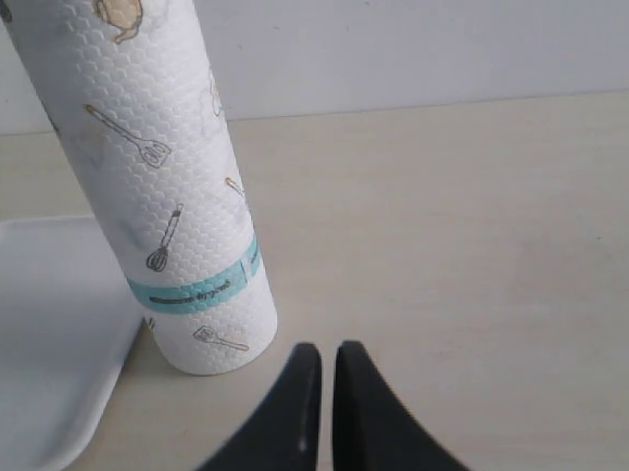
The distance from the fingertips to the roll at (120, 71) is 17.2 cm.
The separation between the fingertips and the tray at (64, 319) measures 34.5 cm.
